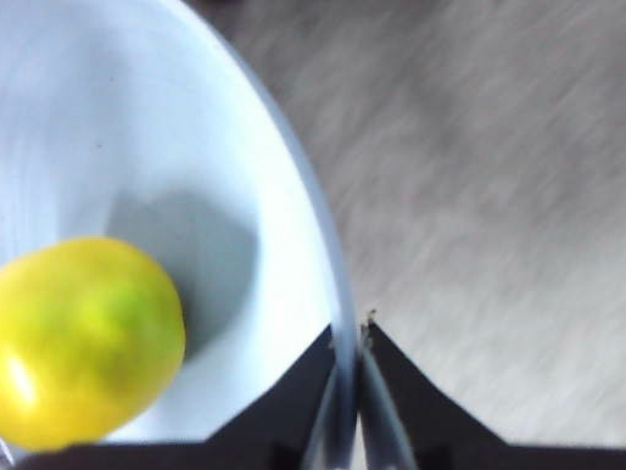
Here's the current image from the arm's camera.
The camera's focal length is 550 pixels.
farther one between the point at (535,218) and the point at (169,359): point at (535,218)
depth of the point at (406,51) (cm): 24.5
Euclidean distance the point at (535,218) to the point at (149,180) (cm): 14.5
